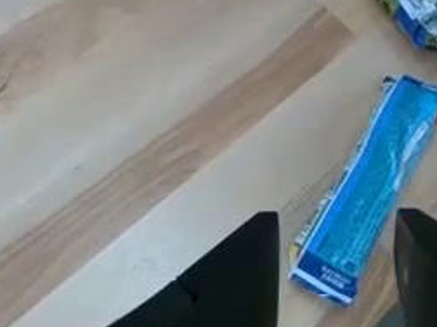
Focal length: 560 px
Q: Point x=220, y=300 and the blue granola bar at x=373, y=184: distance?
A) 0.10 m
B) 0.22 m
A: B
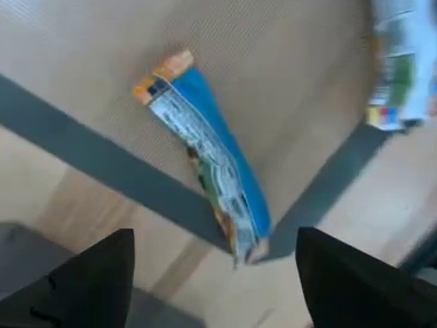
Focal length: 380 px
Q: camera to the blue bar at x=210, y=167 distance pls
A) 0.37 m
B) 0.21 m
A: B
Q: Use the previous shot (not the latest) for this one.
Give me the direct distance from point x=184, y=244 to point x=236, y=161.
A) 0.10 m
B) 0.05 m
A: B
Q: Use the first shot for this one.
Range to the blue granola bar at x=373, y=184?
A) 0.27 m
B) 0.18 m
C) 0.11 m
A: A
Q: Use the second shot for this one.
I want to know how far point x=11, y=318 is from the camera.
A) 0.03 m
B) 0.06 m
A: B
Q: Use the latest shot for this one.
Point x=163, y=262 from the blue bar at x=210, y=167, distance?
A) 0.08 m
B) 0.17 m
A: A
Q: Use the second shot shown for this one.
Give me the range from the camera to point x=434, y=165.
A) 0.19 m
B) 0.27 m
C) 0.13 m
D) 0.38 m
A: B
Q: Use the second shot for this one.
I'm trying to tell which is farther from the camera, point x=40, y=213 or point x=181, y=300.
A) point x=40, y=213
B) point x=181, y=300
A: B
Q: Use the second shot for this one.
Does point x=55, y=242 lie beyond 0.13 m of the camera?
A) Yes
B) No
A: A
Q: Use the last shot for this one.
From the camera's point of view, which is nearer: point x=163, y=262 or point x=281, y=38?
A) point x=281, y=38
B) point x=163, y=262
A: A
